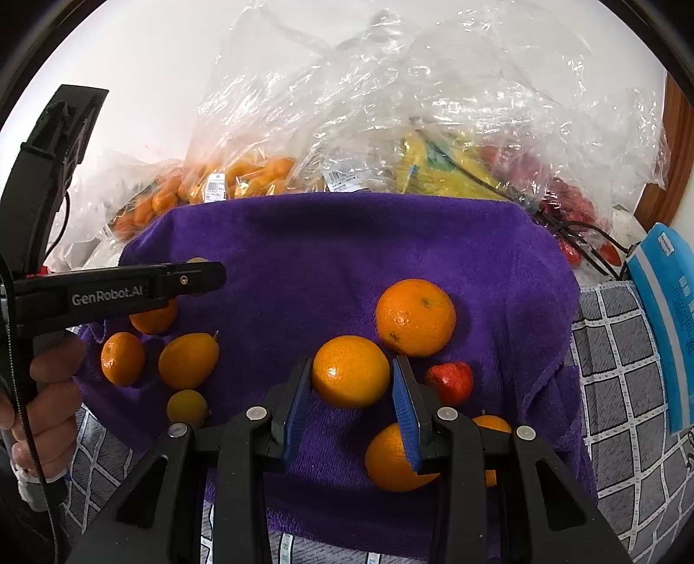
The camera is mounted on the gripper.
The spot at [532, 361] vs the spot at [306, 141]: is the first one farther from the camera?
a) Yes
b) No
b) No
The spot at [499, 205] vs the spot at [351, 176]: is the first one farther from the camera?
a) No
b) Yes
a) No
The spot at [500, 476] vs the spot at [370, 154]: is the first one farther from the camera?
a) No
b) Yes
a) No
Looking at this photo, what's the depth of the spot at [371, 387]?
a) 5.3 centimetres
b) 15.0 centimetres
c) 10.6 centimetres
d) 7.5 centimetres
c) 10.6 centimetres
